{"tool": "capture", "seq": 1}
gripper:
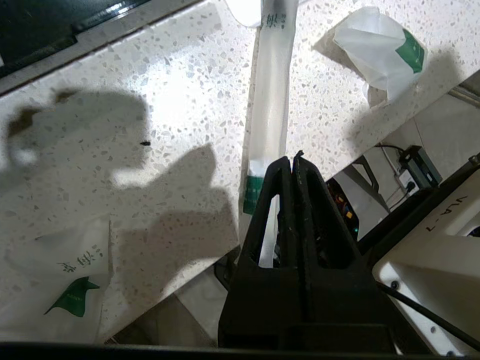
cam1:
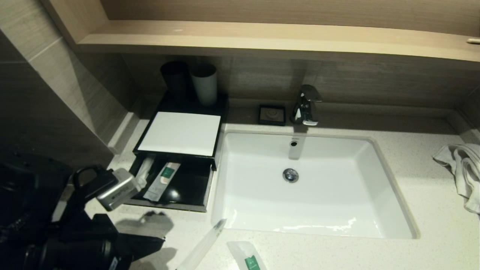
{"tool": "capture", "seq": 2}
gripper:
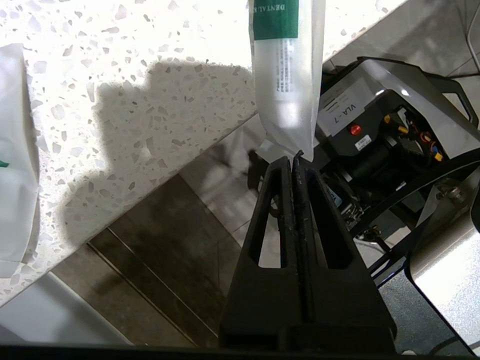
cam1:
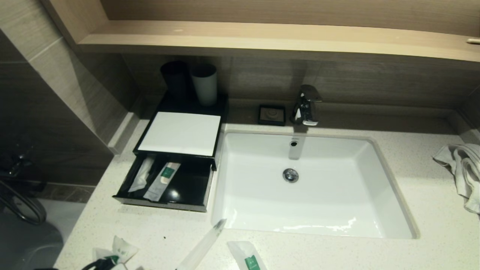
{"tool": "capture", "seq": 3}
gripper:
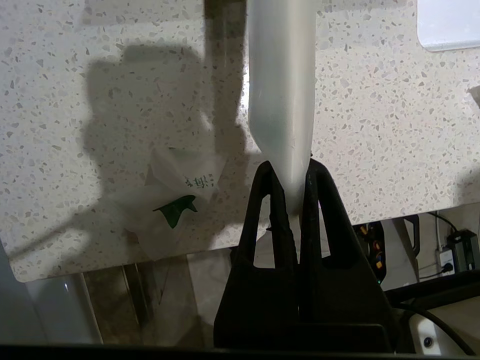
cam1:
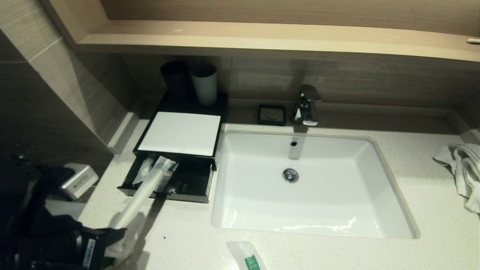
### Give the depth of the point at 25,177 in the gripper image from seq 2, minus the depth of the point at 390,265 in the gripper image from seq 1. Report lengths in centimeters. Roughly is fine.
-20

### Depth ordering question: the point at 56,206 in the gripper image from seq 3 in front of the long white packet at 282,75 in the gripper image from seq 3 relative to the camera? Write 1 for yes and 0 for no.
0

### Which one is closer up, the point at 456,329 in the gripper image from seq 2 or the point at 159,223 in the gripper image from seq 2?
point at 456,329 in the gripper image from seq 2

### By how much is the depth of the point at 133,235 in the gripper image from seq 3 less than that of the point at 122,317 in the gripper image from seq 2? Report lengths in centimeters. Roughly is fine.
23

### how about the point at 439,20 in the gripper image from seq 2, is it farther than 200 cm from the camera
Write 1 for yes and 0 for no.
0

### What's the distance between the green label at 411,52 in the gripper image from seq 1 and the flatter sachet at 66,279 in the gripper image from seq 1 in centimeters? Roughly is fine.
27

